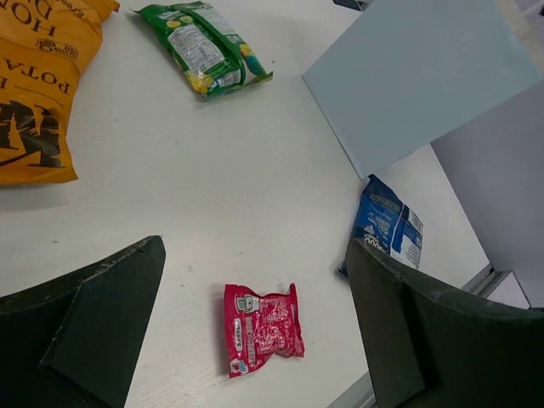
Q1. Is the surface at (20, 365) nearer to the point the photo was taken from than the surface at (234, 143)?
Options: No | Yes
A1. Yes

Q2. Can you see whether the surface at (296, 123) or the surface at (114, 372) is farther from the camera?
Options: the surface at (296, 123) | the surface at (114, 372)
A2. the surface at (296, 123)

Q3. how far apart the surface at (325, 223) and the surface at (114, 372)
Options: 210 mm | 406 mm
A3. 406 mm

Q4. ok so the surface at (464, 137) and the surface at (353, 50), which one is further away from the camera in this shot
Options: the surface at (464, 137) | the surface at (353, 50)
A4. the surface at (464, 137)

